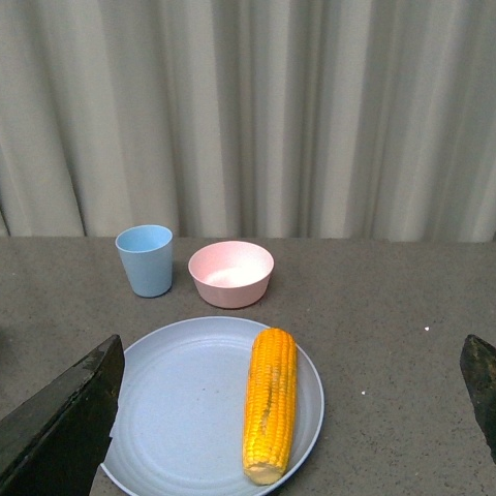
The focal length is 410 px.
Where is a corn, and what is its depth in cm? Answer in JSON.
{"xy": [272, 374], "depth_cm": 39.8}
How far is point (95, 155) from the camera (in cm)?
67.4
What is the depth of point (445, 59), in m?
0.585
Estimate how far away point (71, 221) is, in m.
0.746
